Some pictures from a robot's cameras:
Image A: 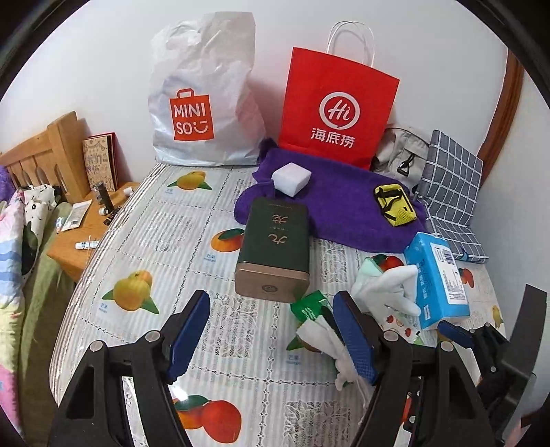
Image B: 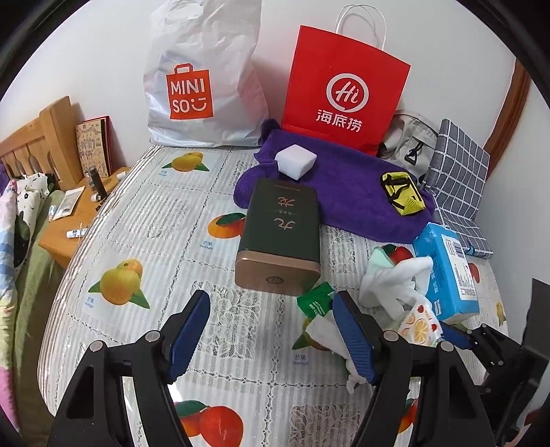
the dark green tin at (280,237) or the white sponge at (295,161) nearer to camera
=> the dark green tin
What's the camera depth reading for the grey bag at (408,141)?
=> about 15 inches
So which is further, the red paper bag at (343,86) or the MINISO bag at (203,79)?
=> the red paper bag
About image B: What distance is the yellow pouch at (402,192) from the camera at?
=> about 15 inches
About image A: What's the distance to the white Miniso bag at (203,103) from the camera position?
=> about 11 inches
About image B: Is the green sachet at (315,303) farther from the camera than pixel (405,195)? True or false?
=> false
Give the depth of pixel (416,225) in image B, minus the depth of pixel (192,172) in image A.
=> -4 inches
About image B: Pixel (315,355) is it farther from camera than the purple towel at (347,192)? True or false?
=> false
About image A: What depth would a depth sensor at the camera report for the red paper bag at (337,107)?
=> about 14 inches
